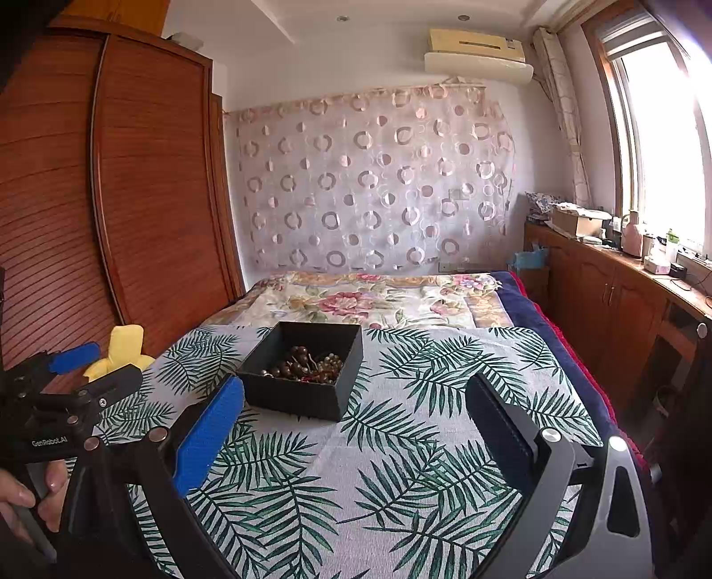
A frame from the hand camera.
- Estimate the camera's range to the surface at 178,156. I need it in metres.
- 0.93 m
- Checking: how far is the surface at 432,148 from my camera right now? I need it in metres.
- 1.79 m
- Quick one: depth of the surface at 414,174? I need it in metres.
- 1.90 m
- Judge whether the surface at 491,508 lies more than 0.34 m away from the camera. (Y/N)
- N
